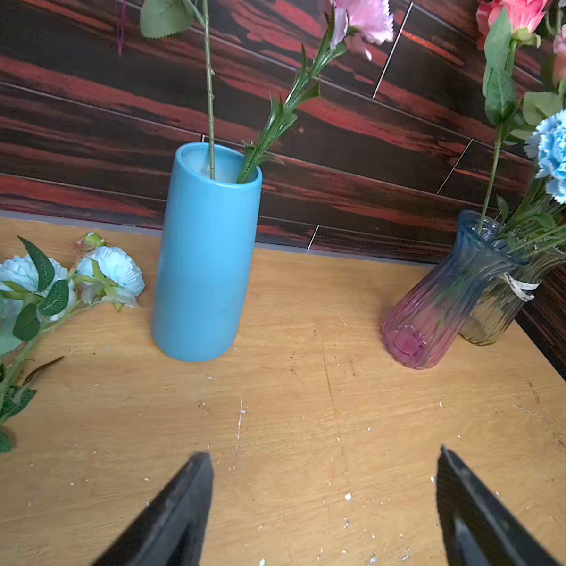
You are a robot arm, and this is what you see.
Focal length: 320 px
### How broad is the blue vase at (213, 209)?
82 mm

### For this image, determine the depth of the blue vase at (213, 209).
261 mm

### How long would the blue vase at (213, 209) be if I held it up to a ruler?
218 mm

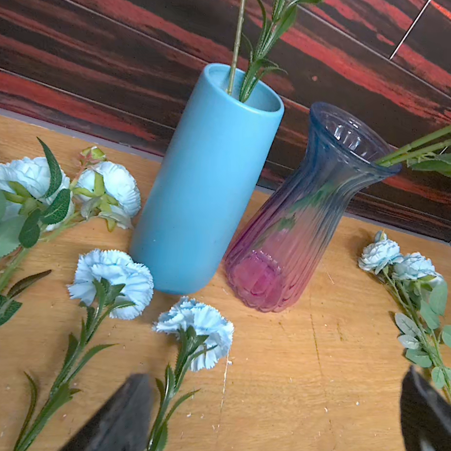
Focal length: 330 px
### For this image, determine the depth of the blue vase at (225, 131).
248 mm

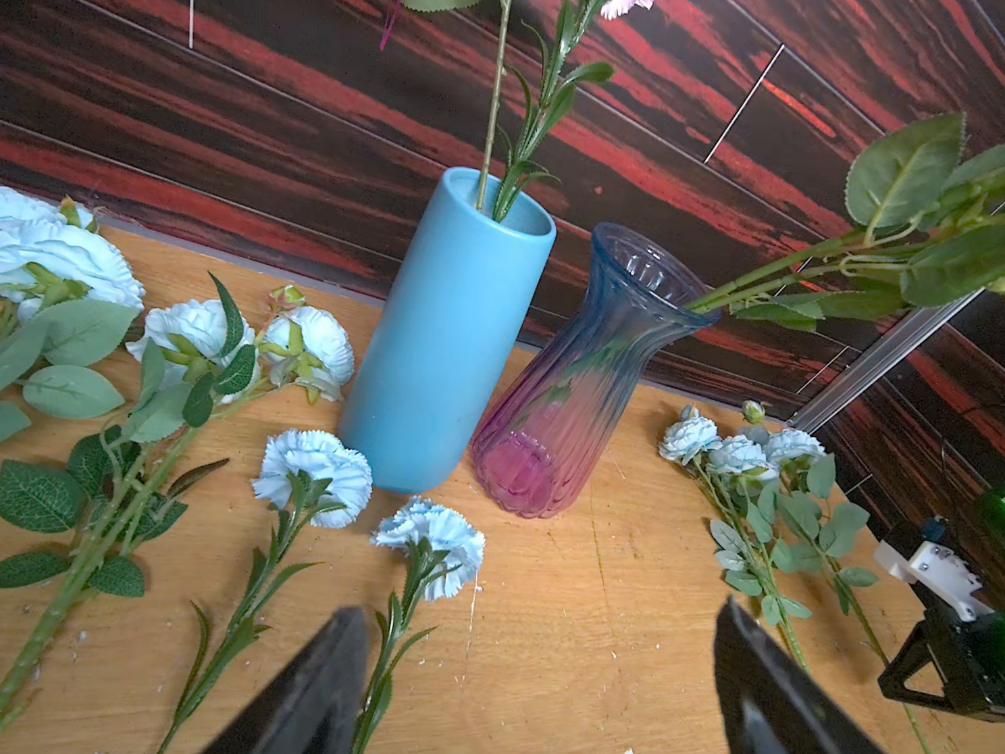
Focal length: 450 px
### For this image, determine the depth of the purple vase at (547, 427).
339 mm

